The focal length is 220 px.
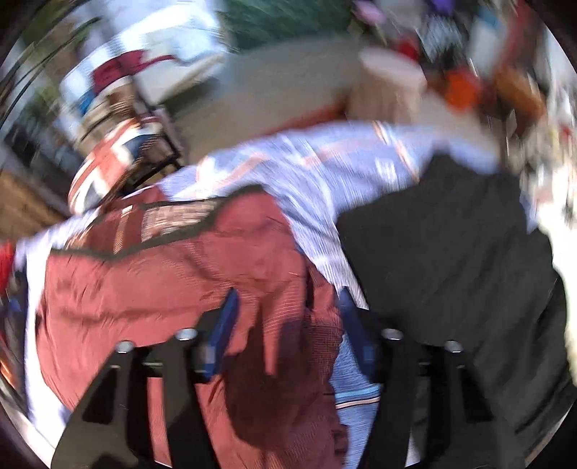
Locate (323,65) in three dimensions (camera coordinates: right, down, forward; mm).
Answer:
(264, -1277, 1313)

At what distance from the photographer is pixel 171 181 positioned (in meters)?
0.311

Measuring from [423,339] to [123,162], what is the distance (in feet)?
2.260

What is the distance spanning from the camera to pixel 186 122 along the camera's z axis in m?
1.196

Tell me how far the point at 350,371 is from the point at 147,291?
0.697ft

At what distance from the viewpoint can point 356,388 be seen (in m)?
0.168

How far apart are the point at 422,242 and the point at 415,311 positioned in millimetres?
64

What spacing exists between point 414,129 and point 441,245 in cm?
21.9

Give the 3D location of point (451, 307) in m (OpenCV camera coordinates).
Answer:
(0.148, 0.066, 0.156)

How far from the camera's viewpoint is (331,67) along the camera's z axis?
1295 millimetres

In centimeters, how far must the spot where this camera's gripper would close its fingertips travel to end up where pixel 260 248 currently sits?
7.3

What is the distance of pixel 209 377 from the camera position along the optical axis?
6.3 centimetres

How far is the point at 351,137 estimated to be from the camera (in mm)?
279

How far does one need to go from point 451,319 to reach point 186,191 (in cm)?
35.2

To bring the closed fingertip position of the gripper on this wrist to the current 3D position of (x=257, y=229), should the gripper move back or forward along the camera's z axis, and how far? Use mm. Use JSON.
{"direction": "forward", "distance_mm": 75}

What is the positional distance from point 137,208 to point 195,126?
116.8 cm

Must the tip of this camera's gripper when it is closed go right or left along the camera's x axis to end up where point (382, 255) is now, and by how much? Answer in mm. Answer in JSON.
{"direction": "right", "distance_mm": 88}

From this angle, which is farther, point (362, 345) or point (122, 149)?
point (122, 149)

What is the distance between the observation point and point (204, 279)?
189mm

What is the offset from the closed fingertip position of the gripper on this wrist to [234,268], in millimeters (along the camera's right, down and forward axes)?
(-49, -7, 63)

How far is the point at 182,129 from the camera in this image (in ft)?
3.851

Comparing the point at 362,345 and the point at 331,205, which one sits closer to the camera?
the point at 362,345

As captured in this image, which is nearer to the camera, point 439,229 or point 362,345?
point 362,345

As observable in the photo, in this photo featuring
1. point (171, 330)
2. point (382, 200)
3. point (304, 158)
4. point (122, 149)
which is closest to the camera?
point (171, 330)

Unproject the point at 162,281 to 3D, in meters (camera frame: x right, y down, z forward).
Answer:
(-0.124, 0.045, 0.191)

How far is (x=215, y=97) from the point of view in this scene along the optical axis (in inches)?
50.19

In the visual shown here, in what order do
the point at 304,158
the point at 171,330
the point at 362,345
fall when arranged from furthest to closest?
1. the point at 304,158
2. the point at 171,330
3. the point at 362,345
